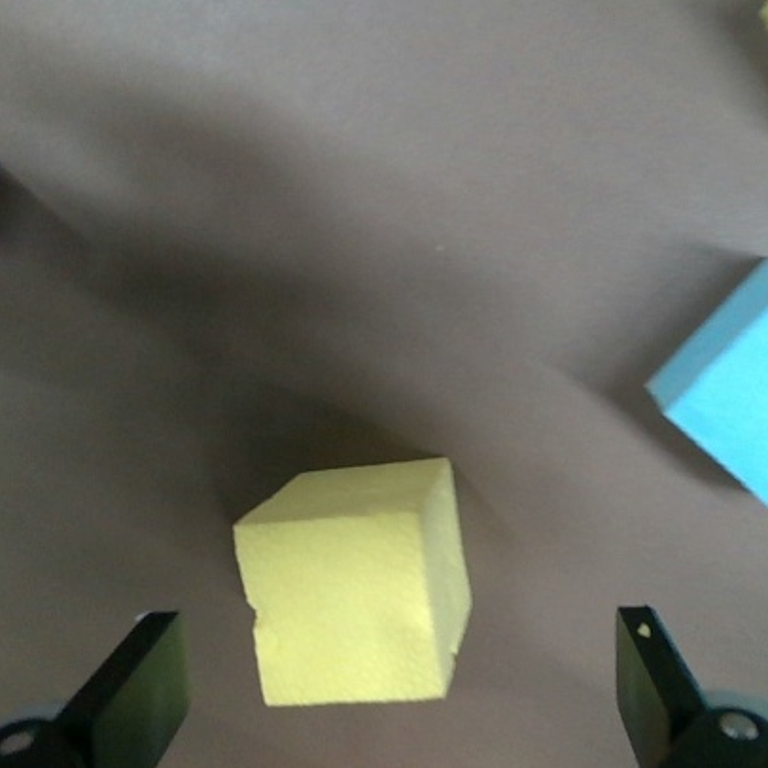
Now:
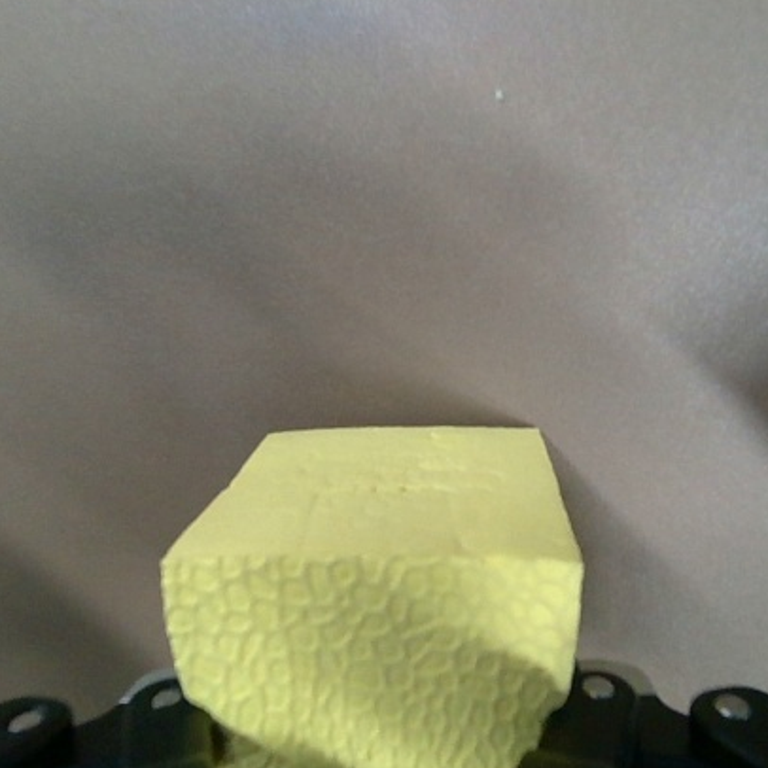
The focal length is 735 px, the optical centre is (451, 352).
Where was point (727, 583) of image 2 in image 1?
[620, 510]
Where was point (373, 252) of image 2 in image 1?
[382, 346]
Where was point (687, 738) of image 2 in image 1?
on the gripper
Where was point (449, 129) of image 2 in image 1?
[415, 271]
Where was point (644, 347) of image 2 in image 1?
[546, 377]
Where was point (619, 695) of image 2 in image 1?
on the gripper
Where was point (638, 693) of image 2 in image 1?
on the gripper
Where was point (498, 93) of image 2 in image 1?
[440, 247]
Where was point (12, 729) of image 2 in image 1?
on the gripper
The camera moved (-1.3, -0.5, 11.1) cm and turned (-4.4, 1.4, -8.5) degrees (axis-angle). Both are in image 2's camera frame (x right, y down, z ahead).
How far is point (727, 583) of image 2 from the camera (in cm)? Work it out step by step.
Match in image 1: (620, 510)
Lens distortion: small
Without the rotation = (620, 510) rotated by (4.4, -1.4, 8.5) degrees = (578, 473)
Shift in x = 578 - 727 = -149 px
Pixels from centre = 578 - 451 = 127 px
Depth = (focal length * move right - pixels from centre * move ahead) / shift = (735 * (-1.3) - 127 * 11.1) / (-149) = (-955.5 - 1409.7) / (-149) = -2365.2 / (-149) = 15.9 cm
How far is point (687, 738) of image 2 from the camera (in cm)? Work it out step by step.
Match in image 1: it moves with the camera, so can't triangulate
Depth ≈ 10.8 cm
